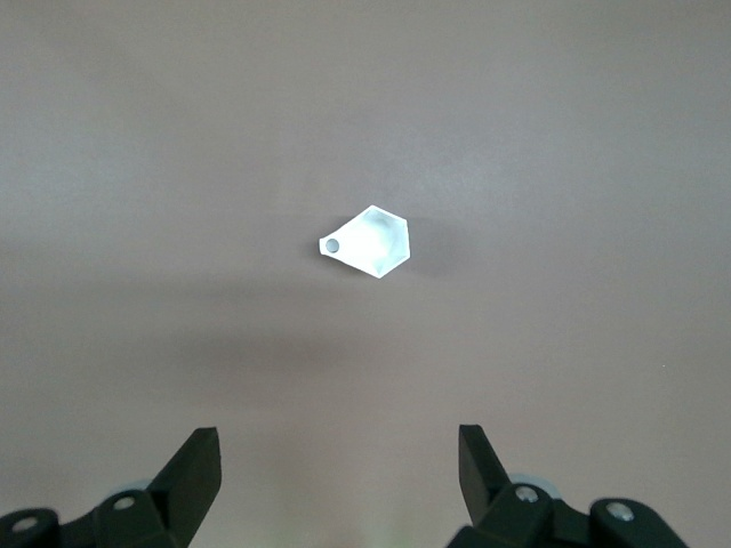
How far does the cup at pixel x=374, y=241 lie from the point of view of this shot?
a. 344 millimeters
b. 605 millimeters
b.
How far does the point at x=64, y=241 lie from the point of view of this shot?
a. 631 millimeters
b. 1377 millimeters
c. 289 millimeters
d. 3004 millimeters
a.
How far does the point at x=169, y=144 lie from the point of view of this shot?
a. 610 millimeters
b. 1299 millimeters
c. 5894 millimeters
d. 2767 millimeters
a.
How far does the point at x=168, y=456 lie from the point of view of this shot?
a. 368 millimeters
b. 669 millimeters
b.
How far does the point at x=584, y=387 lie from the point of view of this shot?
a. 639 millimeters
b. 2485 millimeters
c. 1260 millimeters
a.
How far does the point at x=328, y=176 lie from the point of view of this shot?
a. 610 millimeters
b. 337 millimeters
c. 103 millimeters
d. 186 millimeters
a.
